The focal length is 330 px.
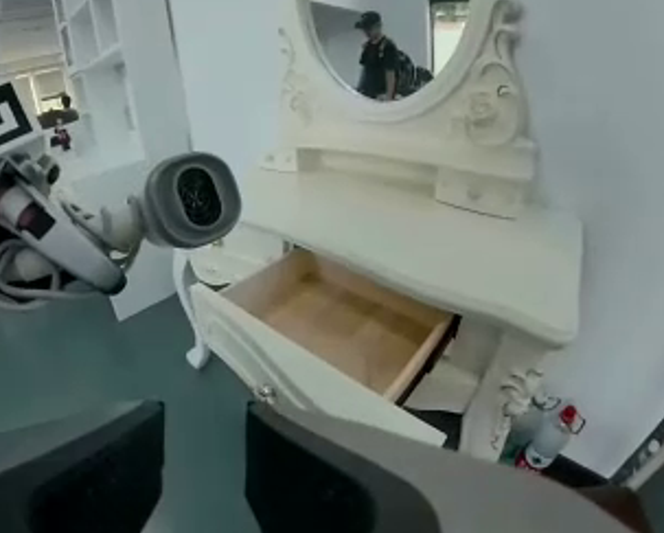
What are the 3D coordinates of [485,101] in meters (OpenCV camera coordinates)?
(0.348, -0.340, 0.693)

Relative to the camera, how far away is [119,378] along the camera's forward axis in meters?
1.142

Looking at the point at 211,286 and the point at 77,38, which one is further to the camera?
the point at 77,38

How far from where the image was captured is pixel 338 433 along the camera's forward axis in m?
0.089

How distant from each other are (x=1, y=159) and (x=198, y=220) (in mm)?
149

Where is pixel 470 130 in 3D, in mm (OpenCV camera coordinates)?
(321, -293, 739)

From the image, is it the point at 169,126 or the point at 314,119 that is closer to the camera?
the point at 314,119

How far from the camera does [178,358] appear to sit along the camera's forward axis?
4.213 ft

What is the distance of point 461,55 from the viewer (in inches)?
26.63

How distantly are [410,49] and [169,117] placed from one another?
1.095m

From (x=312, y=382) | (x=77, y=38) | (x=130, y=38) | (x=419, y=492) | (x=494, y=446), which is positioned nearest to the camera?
(x=419, y=492)

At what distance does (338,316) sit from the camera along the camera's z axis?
623 mm

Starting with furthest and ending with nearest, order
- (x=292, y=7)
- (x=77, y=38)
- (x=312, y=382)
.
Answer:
1. (x=77, y=38)
2. (x=292, y=7)
3. (x=312, y=382)

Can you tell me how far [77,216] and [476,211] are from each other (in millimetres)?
701

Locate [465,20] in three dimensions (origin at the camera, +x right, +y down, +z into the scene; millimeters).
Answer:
(335, -525, 662)

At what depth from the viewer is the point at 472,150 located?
0.751m

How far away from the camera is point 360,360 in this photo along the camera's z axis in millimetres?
534

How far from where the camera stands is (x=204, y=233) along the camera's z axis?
21.6 cm

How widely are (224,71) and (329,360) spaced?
113.8 centimetres

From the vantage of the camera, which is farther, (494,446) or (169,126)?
(169,126)

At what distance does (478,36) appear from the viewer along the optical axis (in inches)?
25.14

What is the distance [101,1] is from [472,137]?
5.374 ft

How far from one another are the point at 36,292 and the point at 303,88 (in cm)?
93.2
